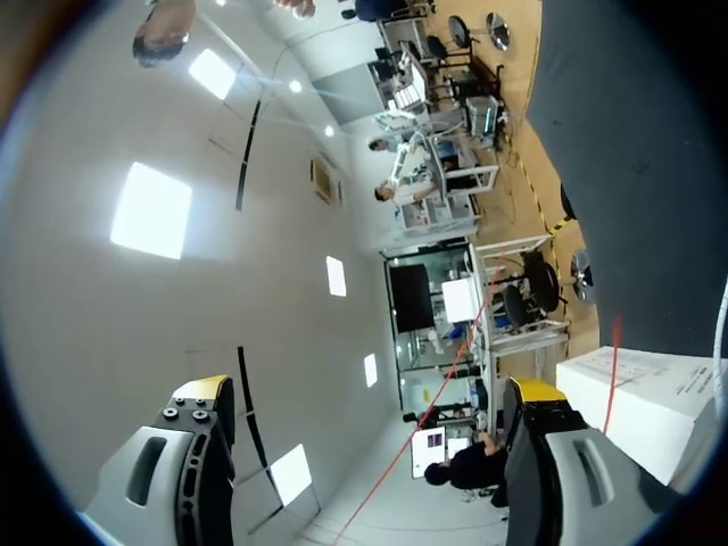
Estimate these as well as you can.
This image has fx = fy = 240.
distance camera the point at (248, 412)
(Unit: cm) 161.5 cm
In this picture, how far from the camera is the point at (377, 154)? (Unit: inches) 199.9 in
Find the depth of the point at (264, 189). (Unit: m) 2.394 m
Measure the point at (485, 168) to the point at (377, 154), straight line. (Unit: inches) 131.8 in
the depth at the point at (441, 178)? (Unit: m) 2.552 m
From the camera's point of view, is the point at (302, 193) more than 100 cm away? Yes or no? Yes
